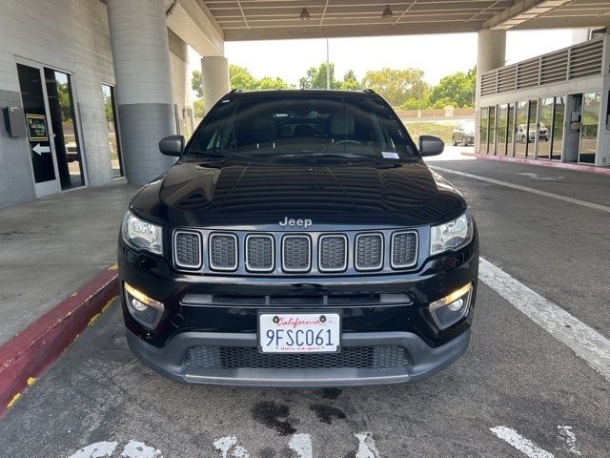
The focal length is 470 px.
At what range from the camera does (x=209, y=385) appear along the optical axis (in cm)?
207

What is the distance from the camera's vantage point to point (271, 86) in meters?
67.0

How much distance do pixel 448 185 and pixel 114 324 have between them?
249 centimetres

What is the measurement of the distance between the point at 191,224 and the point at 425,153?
217 cm

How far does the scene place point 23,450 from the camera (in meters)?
2.06

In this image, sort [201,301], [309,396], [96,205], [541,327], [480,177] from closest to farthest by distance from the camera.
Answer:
[201,301] → [309,396] → [541,327] → [96,205] → [480,177]

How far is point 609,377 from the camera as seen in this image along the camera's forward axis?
8.46 ft

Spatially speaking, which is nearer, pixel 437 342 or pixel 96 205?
pixel 437 342

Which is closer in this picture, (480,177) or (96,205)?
(96,205)

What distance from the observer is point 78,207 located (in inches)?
299

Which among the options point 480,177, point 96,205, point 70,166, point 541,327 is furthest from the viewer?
point 480,177

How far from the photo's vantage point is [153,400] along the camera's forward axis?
2.43 m

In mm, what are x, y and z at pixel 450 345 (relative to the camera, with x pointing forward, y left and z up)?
(2189, -684, -550)

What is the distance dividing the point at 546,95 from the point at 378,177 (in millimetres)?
16555

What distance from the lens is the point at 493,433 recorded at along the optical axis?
2141 millimetres

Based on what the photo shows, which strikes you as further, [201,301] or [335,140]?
[335,140]

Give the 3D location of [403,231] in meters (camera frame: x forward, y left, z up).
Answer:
(2.09, -0.44, -0.01)

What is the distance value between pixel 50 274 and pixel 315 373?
9.84 feet

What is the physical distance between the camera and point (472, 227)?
94.7 inches

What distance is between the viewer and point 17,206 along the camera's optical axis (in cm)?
777

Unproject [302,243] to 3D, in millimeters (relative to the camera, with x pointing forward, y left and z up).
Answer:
(2053, 11, -65)

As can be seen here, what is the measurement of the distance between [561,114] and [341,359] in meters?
16.4

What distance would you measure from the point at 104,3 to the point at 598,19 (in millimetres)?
22238
